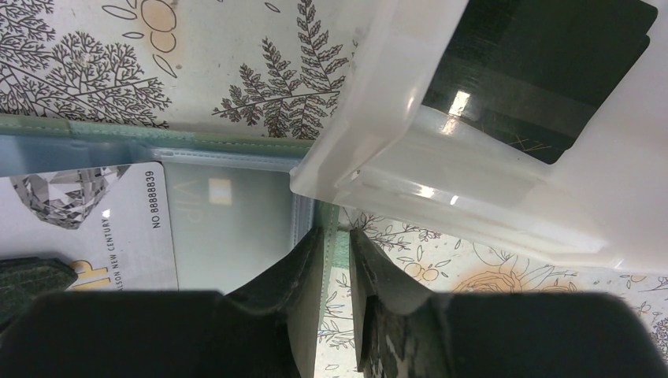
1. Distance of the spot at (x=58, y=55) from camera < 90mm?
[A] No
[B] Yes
[A]
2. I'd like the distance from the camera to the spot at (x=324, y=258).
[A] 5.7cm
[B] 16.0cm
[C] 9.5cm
[B]
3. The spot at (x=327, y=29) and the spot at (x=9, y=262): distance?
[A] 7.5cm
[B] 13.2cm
[B]
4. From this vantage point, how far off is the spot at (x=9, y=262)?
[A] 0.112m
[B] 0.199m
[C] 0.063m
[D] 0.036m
[A]
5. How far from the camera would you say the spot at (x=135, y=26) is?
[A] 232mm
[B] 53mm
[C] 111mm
[C]
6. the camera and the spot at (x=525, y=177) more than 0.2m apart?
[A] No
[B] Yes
[A]
